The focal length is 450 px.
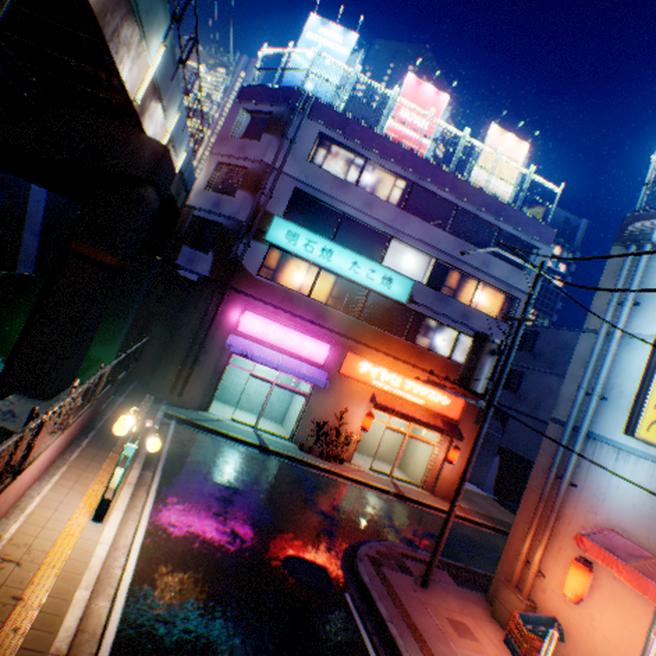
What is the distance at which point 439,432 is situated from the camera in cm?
2312

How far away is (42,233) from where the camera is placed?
4243 cm

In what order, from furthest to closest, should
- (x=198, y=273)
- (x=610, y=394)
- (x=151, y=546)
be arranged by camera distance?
(x=198, y=273) → (x=610, y=394) → (x=151, y=546)

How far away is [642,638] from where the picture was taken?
10072mm

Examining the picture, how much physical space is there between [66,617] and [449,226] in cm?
2136

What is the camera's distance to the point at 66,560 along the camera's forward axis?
26.9ft

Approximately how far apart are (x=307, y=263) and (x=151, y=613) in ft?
52.8

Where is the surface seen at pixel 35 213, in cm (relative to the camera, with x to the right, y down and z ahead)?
(-2832, -1118, 4210)

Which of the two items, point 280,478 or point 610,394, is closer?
point 610,394

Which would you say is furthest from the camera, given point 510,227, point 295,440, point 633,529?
point 510,227

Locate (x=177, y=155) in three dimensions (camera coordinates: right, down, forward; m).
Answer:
(-7.21, -8.33, 20.66)

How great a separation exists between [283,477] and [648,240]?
14521 mm

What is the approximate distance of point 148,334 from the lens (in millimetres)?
21651

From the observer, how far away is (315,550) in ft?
42.7

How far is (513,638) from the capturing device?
11.8 metres

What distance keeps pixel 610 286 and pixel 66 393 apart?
18.9 meters

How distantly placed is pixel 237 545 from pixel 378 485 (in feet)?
35.9

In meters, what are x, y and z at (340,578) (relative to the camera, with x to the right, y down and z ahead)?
(0.32, 6.40, 12.12)

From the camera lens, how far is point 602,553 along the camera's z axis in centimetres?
1042

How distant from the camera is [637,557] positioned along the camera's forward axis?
33.5 feet

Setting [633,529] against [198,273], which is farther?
[198,273]

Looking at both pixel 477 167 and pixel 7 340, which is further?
pixel 7 340

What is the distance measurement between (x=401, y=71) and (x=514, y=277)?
62.4 meters
